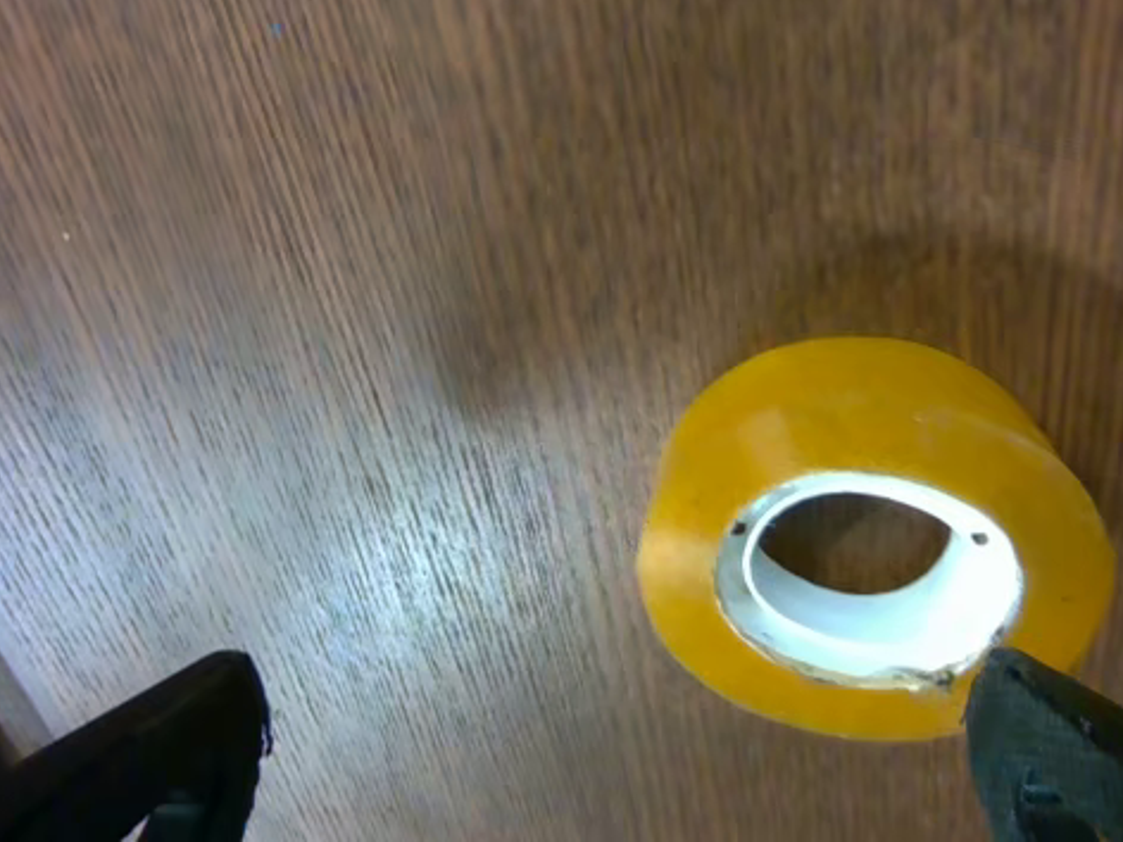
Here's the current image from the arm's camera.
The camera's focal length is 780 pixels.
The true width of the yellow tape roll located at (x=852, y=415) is 5.6 cm.
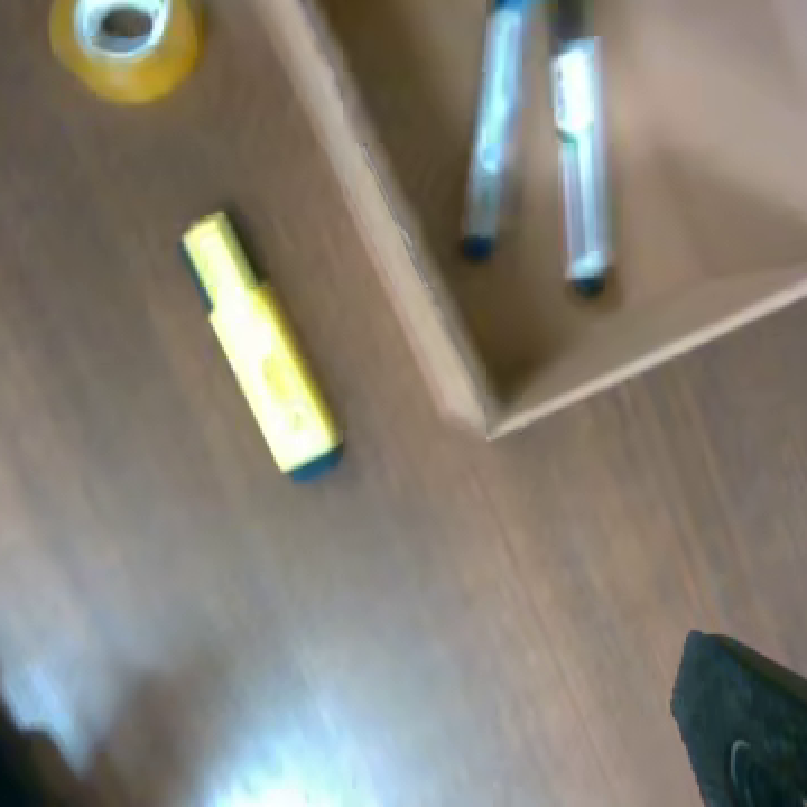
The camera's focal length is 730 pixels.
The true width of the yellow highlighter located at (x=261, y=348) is 2.8 cm.
